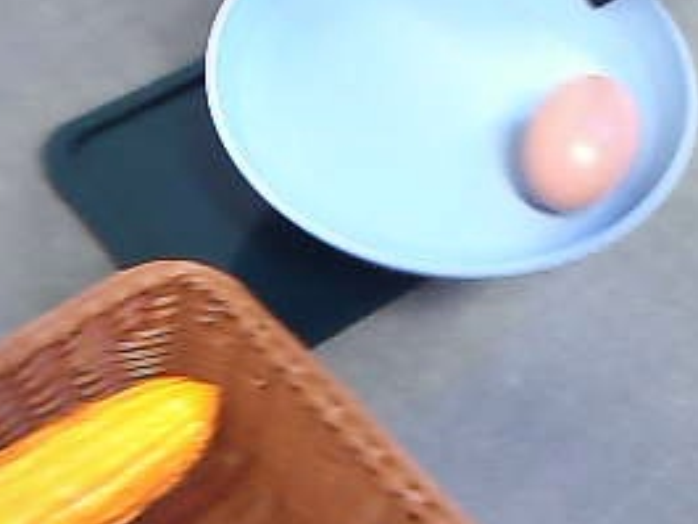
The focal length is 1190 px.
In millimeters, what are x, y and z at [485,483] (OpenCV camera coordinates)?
(57, 92, 492)

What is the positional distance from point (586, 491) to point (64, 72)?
33.4 centimetres

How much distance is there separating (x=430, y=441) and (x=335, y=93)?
0.584ft

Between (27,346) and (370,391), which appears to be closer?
(27,346)

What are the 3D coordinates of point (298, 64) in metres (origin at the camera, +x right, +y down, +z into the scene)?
(-0.024, -0.094, 0.578)

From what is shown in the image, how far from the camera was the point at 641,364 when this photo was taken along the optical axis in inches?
20.77

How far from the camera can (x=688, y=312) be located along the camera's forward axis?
54.5 centimetres

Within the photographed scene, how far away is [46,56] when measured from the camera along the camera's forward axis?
62.5 centimetres

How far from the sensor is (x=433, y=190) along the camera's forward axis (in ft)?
1.81

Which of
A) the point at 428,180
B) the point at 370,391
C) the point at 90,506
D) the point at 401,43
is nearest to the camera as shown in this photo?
the point at 90,506

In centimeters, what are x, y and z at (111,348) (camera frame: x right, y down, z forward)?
(-9.3, 3.4, 47.3)

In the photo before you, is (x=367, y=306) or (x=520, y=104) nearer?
(x=367, y=306)

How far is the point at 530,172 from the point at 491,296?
0.06 m

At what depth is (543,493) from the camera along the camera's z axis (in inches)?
19.29

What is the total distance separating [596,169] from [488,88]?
80mm

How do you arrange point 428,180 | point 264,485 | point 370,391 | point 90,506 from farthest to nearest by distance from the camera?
point 428,180 → point 370,391 → point 264,485 → point 90,506

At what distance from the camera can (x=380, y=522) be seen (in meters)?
0.43

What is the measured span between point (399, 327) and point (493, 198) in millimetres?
76

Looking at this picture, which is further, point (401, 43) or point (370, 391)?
point (401, 43)

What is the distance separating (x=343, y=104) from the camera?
574 millimetres

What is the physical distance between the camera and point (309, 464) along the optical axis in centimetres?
45.2

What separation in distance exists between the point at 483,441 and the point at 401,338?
2.39 inches

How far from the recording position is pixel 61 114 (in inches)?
23.74
